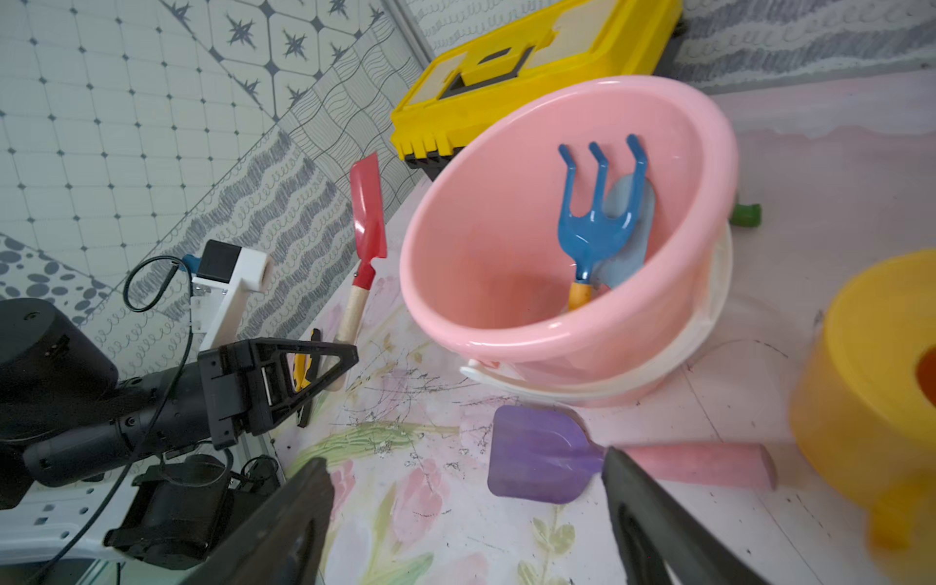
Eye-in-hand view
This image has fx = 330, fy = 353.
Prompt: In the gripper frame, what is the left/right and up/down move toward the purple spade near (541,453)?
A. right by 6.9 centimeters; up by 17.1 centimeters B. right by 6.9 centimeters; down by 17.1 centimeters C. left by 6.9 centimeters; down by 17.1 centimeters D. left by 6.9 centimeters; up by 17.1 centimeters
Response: B.

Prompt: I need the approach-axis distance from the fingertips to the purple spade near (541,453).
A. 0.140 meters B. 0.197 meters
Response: A.

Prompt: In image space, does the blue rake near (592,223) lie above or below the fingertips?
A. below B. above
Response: B.

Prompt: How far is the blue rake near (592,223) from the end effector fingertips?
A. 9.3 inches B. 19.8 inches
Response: A.

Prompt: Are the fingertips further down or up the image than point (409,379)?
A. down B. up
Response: A.

